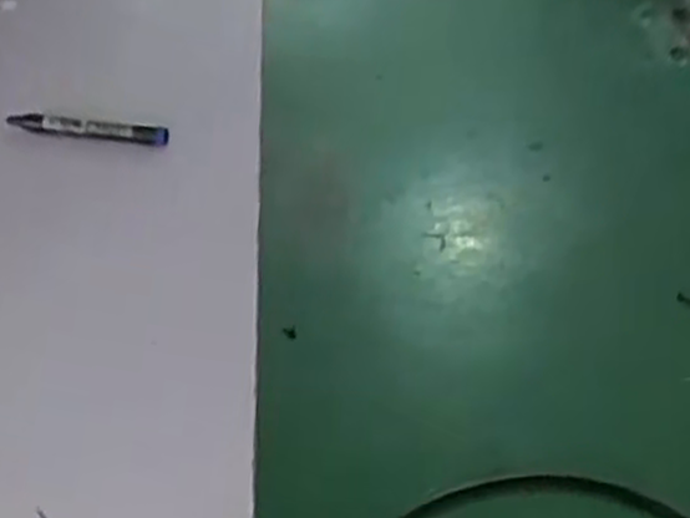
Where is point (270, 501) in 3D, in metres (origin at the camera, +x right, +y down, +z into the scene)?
(-0.124, 0.405, 1.600)

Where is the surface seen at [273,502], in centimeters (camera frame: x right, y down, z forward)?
(-12.0, 40.7, 159.7)

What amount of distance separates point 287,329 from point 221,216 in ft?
2.940

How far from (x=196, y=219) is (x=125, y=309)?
0.365ft

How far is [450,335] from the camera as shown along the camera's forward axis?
180.8cm

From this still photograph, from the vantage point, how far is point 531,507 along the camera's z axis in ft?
4.272

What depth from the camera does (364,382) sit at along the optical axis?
5.695 feet

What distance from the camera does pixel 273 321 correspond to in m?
1.722

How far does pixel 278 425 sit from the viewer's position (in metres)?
1.650

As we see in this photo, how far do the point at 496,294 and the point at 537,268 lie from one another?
10.4 cm

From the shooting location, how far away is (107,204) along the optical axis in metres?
0.795

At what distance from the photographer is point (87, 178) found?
77.4 centimetres

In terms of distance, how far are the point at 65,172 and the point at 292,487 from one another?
968mm

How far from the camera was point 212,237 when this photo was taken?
0.836m

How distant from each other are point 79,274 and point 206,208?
12.5 centimetres

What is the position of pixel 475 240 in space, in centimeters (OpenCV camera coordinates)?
(25.4, -3.2, 195.3)

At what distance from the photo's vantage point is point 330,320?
1753 mm

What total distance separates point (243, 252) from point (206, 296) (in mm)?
55
